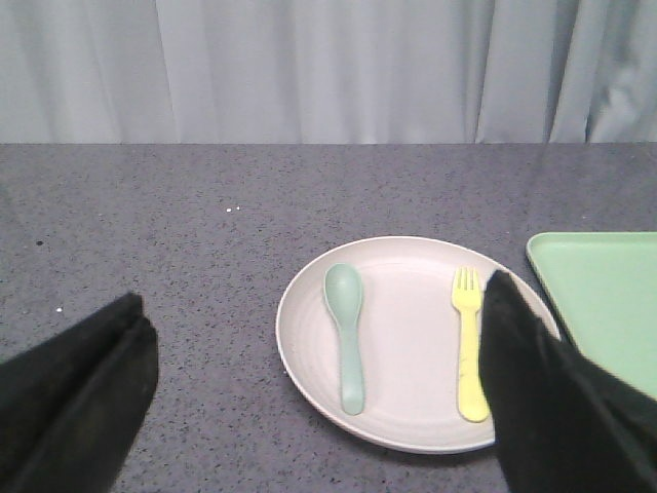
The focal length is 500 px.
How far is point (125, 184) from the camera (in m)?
0.65
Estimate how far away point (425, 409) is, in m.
0.38
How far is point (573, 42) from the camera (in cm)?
67.5
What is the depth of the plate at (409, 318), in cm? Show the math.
Physical size ≈ 15.1 cm
Edges: (276, 333), (457, 348)
Apparent size = √((457 − 276)² + (348 − 333)²) = 182 px
Distance = focal length × physical size / apparent size = 500 × 15.1 / 182 = 41.5 cm
